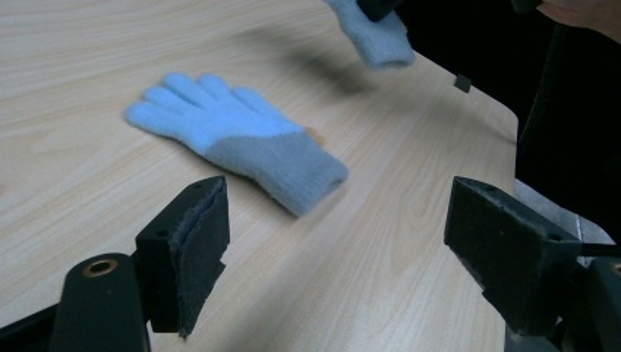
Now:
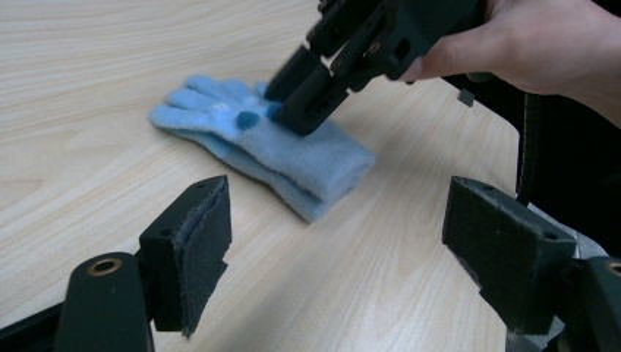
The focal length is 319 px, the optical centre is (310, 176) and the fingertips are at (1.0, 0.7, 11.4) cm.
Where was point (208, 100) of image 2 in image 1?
[185, 99]
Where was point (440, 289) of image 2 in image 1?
[435, 285]
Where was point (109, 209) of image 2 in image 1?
[79, 214]
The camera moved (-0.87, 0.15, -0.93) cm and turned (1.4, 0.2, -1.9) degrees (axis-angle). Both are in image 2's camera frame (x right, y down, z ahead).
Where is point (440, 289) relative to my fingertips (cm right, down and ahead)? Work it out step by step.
In image 1: (435, 285)
Lens distortion: small
Without the rotation = (435, 285) rotated by (-1.4, -0.2, 1.9) degrees = (431, 298)
Shift in x = 431 - 440 = -9 px, too small to triangulate
Estimated depth ≈ 19.0 cm
Right of the camera = (x - centre x) * depth / focal length = (440 - 310) * 19.0 / 319 = 7.7 cm
Down from the camera = (y - centre y) * depth / focal length = (289 - 176) * 19.0 / 319 = 6.7 cm
Offset = (right, down, depth) - fingertips = (7.7, 6.7, 19.0) - (1.0, 0.7, 11.4) = (6.7, 6.0, 7.6) cm
Between the fingers? no
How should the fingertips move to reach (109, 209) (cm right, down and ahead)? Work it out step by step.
In image 1: (79, 214)
Lens distortion: small
Without the rotation = (79, 214) rotated by (-1.4, -0.2, 1.9) degrees = (75, 214)
Shift in x = 75 - 109 = -34 px
Pixels from centre = 75 - 310 = -235 px
Depth = (focal length * move right - pixels from centre * move ahead) / shift = (319 * (-0.87) - (-235) * (-0.93)) / (-34) = (-277.53 - 218.55) / (-34) = -496.08 / (-34) = 14.6 cm
Right of the camera = (x - centre x) * depth / focal length = (109 - 310) * 14.6 / 319 = -9.2 cm
Down from the camera = (y - centre y) * depth / focal length = (209 - 176) * 14.6 / 319 = 1.5 cm
Offset = (right, down, depth) - fingertips = (-9.2, 1.5, 14.6) - (1.0, 0.7, 11.4) = (-10.2, 0.8, 3.2) cm
Between the fingers? no
